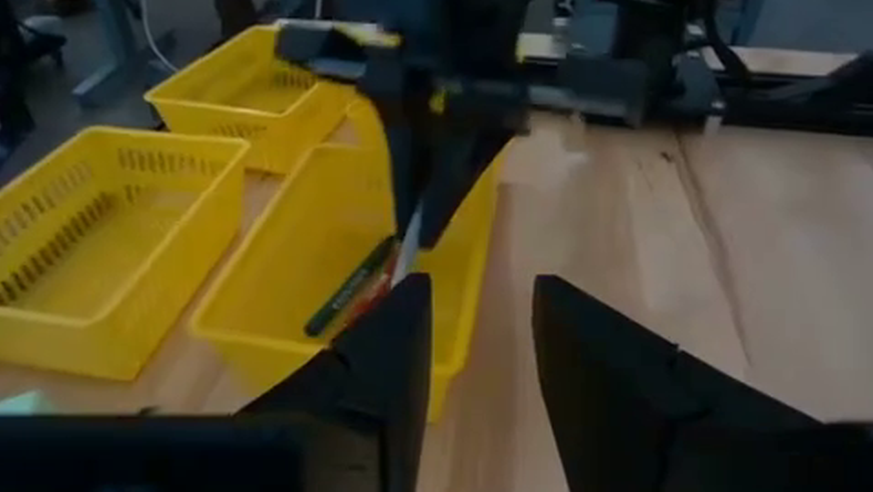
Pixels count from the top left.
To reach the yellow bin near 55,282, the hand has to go left.
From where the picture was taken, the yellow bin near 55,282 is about 33.1 centimetres away.
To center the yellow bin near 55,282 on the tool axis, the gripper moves 22.7 centimetres left and 9.9 centimetres down.
